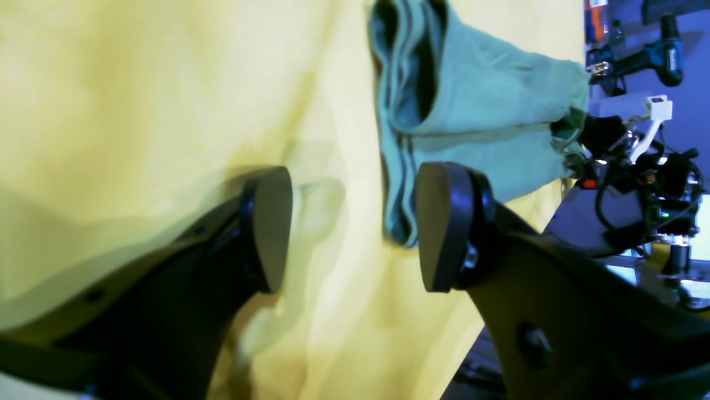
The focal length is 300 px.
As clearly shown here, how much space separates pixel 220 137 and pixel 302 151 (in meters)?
0.032

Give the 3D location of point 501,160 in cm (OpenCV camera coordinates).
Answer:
(13.9, -4.2, 29.8)

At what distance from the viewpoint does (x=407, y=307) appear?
191 mm

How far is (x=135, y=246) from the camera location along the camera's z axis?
3.44 inches

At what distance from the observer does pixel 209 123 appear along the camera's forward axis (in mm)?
99

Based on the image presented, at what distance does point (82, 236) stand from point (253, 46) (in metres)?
0.079

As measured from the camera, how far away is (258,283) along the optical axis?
0.092 metres

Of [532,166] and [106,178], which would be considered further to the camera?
[532,166]

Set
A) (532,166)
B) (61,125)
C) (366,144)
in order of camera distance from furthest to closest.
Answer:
(532,166) → (366,144) → (61,125)

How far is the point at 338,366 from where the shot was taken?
0.149 metres

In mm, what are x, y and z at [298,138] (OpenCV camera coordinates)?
(-25, -26, 121)

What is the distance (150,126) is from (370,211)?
101 mm

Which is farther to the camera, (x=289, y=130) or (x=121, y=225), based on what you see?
(x=289, y=130)

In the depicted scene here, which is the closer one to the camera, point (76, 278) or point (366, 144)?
point (76, 278)

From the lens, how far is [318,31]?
0.125 metres

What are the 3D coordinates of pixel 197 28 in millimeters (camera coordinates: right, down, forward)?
(-51, -55, 94)

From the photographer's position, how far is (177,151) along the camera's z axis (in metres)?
0.093

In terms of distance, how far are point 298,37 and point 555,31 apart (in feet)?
1.792

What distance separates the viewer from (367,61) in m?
0.147

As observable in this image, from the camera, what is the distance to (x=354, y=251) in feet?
0.496

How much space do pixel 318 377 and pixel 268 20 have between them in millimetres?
151

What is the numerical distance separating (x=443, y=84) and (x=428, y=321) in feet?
0.512

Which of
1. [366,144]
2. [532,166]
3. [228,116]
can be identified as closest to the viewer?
[228,116]
